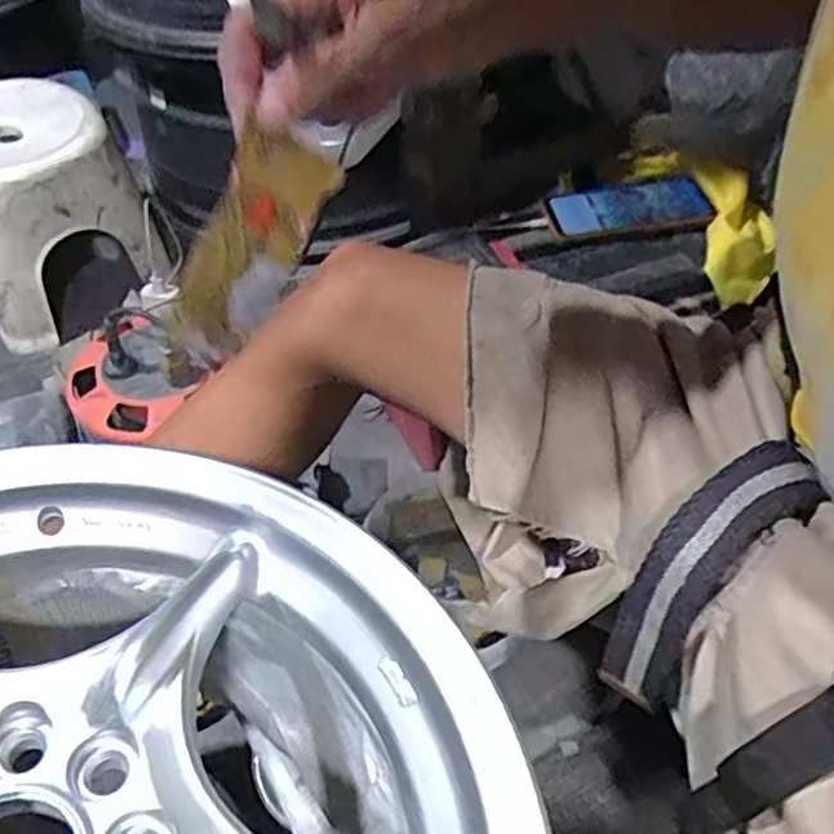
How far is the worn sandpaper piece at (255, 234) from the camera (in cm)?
36.8
